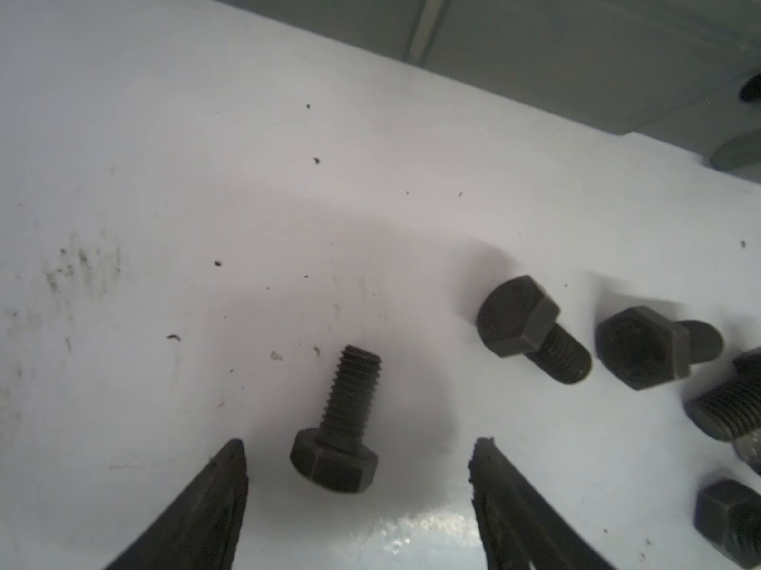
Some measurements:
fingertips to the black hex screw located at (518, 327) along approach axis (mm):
12
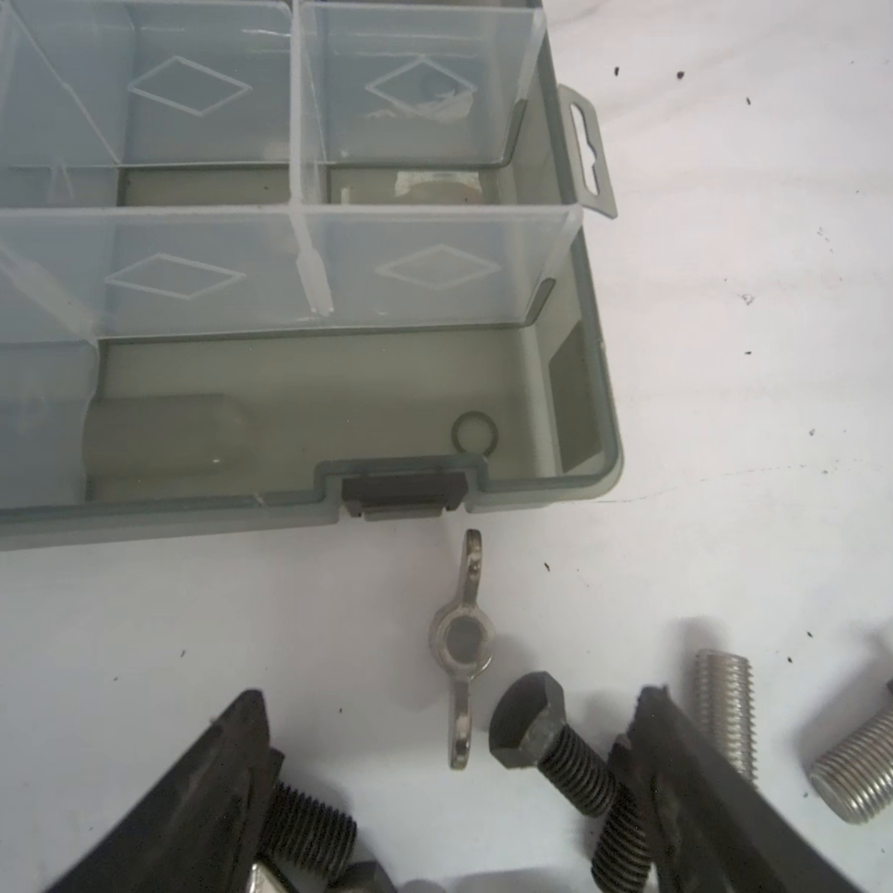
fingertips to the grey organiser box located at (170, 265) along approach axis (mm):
76
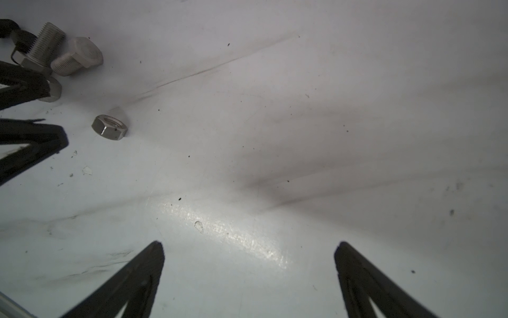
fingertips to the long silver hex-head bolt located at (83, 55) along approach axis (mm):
127
